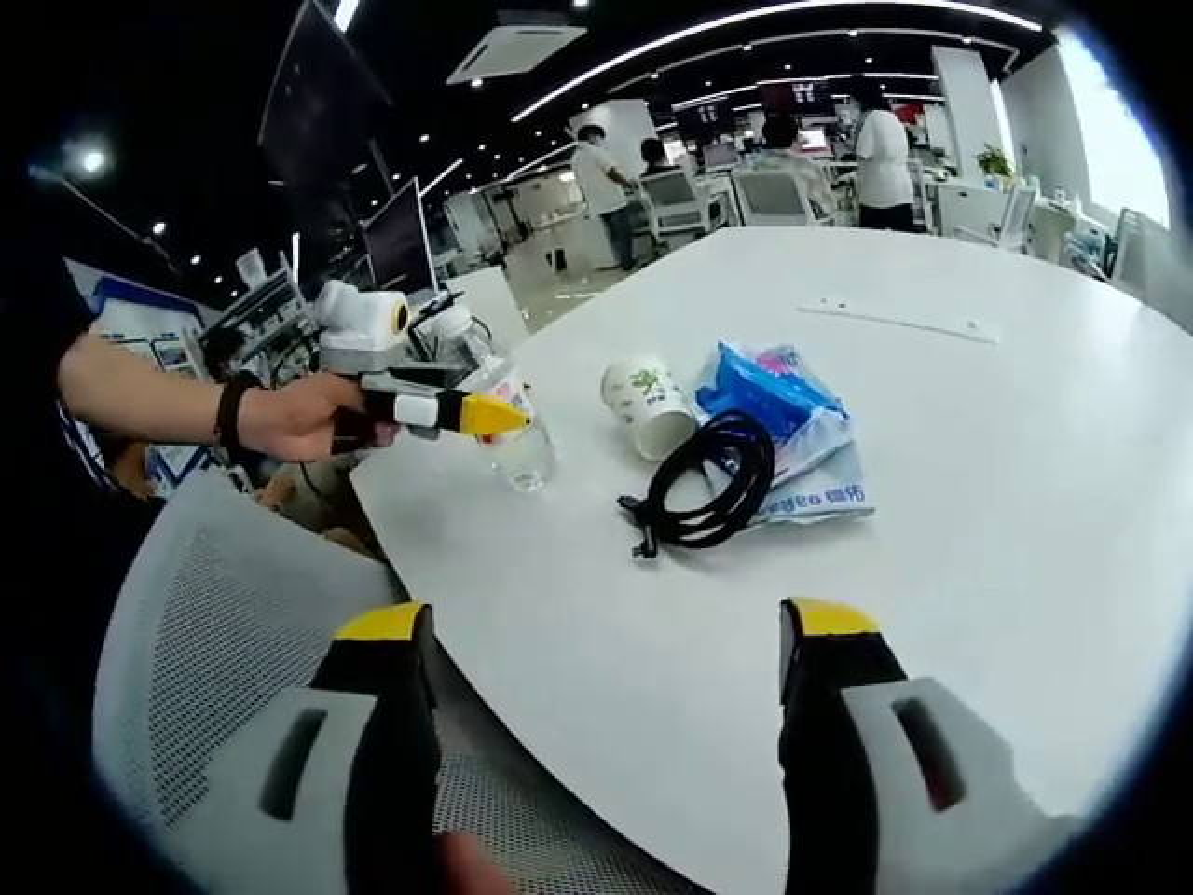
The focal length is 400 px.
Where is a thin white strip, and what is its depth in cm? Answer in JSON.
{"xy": [891, 325], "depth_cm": 38.3}
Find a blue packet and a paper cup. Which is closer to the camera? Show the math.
Blue packet: pixel (770, 416), depth ≈ 28.2 cm
Paper cup: pixel (644, 405), depth ≈ 31.1 cm
Compare the depths: 28.2 < 31.1
Closer to the camera: blue packet
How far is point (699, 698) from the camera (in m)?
0.17
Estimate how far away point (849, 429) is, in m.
0.26
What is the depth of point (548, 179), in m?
4.54
